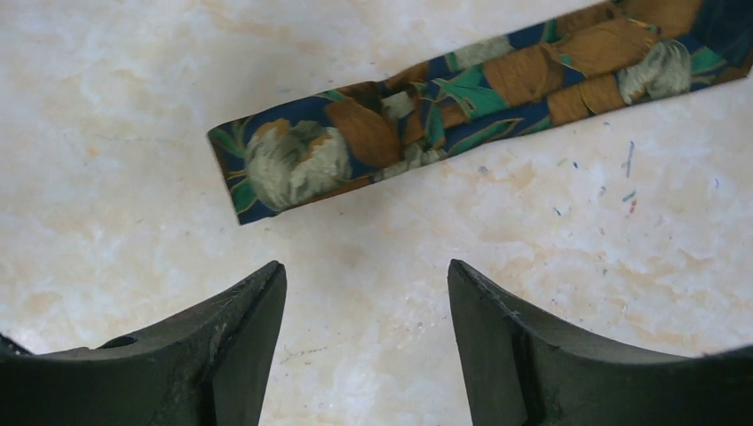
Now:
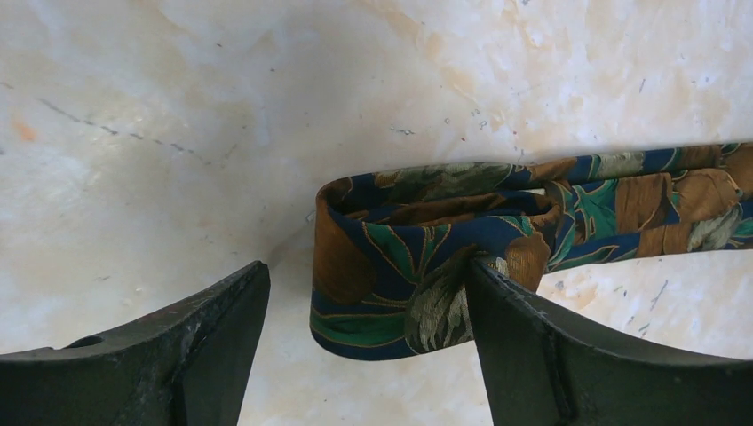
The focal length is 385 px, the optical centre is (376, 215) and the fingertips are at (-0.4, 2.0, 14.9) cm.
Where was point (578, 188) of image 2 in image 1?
[437, 80]
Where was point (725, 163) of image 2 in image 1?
[627, 11]
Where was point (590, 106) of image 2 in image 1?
[433, 22]
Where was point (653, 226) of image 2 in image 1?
[553, 90]
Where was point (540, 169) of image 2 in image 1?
[394, 78]
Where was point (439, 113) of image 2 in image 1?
[305, 70]
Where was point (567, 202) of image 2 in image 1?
[423, 91]
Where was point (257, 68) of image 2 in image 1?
[185, 86]
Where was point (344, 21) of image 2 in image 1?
[223, 42]
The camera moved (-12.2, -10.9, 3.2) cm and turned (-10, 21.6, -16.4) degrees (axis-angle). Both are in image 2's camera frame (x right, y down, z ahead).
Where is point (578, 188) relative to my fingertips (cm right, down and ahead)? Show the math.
Match in image 1: (437, 80)
Lens distortion: small
Without the rotation = (437, 80) rotated by (10, -21.6, 16.4) degrees = (340, 4)
Parallax in x = 340 - 578 = -238 px
Pixels from centre = 340 - 376 = -36 px
Depth = (focal length · move right - pixels from centre · move ahead) / parallax = (385 · (-12.2) - (-36) · 3.2) / (-238) = (-4697 - (-115.2)) / (-238) = -4581.8 / (-238) = 19.3 cm
Right of the camera = (x - centre x) · depth / focal length = (578 - 376) · 19.3 / 385 = 10.1 cm
Down from the camera = (y - centre y) · depth / focal length = (188 - 215) · 19.3 / 385 = -1.4 cm
Offset = (right, down, depth) - fingertips = (10.1, -1.4, 19.3) - (-0.4, 2.0, 14.9) = (10.5, -3.4, 4.4) cm
Would the fingertips close on that exact spot? no
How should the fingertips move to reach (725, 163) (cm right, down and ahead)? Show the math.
Match in image 1: (627, 11)
Lens distortion: small
Without the rotation = (627, 11) rotated by (10, -21.6, 16.4) degrees = (517, 19)
Parallax in x = 517 - 725 = -208 px
Pixels from centre = 517 - 376 = 141 px
Depth = (focal length · move right - pixels from centre · move ahead) / parallax = (385 · (-12.2) - 141 · 3.2) / (-208) = (-4697 - 451.2) / (-208) = -5148.2 / (-208) = 24.8 cm
Right of the camera ≈ 22.8 cm
Down from the camera ≈ -3.4 cm
Offset = (right, down, depth) - fingertips = (22.8, -3.4, 24.8) - (-0.4, 2.0, 14.9) = (23.2, -5.4, 9.9) cm
Would the fingertips close on that exact spot? no
